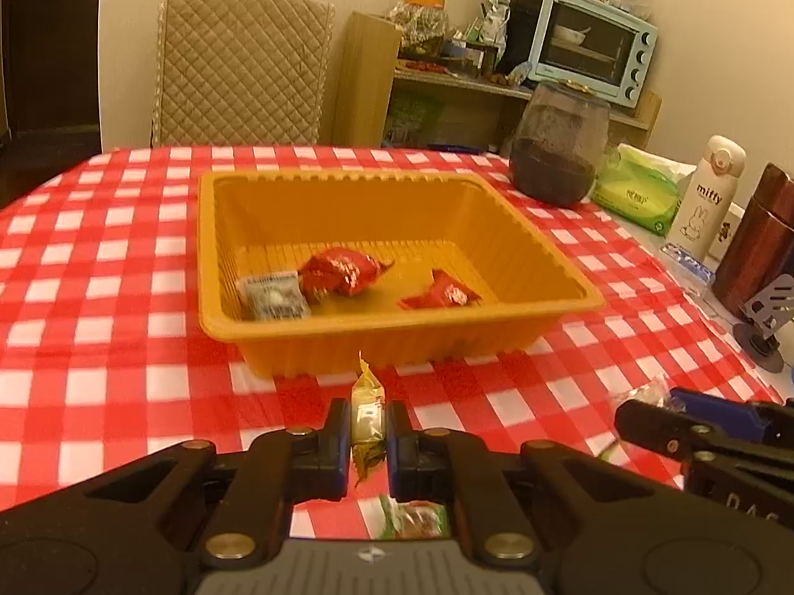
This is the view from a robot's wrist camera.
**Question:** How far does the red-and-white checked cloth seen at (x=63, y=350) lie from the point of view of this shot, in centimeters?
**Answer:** 27.9

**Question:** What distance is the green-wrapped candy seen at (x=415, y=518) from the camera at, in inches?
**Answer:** 8.9

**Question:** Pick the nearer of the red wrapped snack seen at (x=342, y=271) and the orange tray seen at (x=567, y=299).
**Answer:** orange tray

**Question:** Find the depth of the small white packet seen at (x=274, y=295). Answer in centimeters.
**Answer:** 33.2

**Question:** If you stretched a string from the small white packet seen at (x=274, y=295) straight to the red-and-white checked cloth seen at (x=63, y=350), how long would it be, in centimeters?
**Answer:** 15.9

